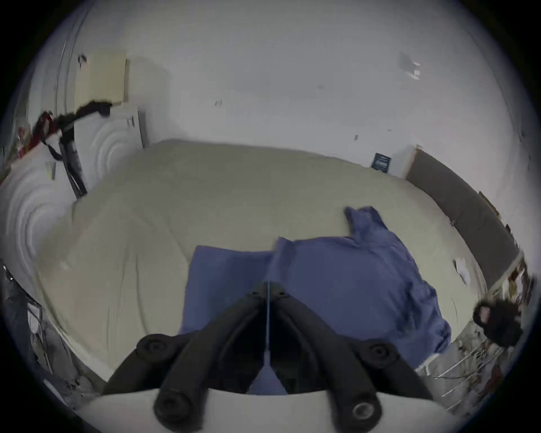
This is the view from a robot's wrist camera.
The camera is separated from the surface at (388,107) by 77 centimeters.
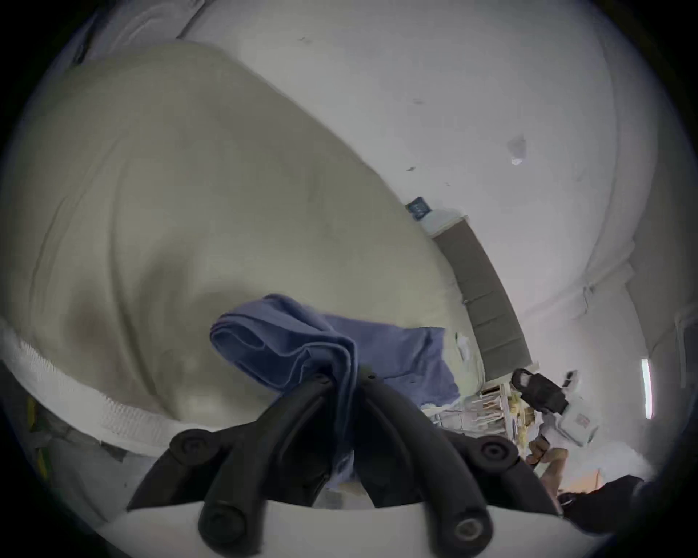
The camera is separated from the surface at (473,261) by 121 centimeters.
